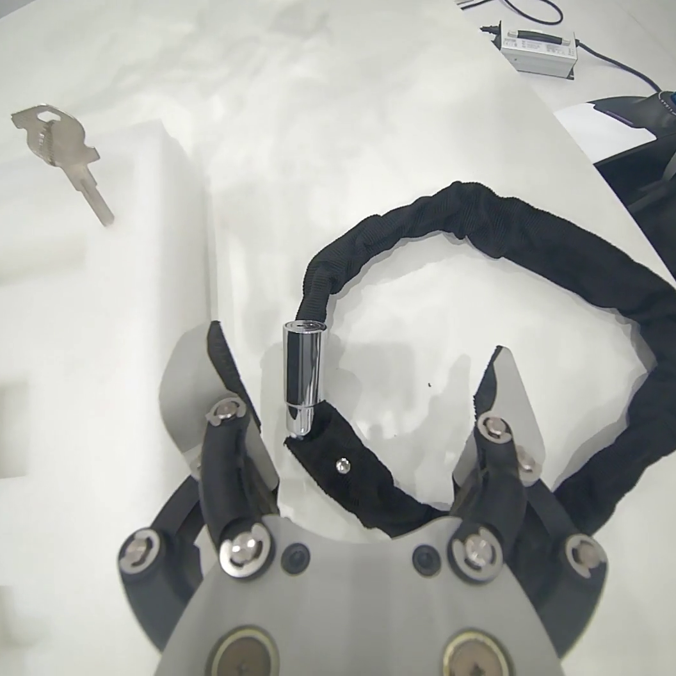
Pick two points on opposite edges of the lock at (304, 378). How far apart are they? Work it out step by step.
True size ≈ 1.5 cm
Endpoints: (284, 378), (319, 378)
Apparent size = 319 − 284 = 35 px
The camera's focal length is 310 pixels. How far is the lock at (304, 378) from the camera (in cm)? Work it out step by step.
Depth = focal length × true size ÷ apparent size = 310 × 1.5 ÷ 35 = 13.3 cm
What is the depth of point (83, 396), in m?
0.127
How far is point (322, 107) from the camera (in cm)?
20.8
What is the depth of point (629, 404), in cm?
16.3
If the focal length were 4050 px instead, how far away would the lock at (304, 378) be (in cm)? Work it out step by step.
Depth = focal length × true size ÷ apparent size = 4050 × 1.5 ÷ 35 = 173.6 cm
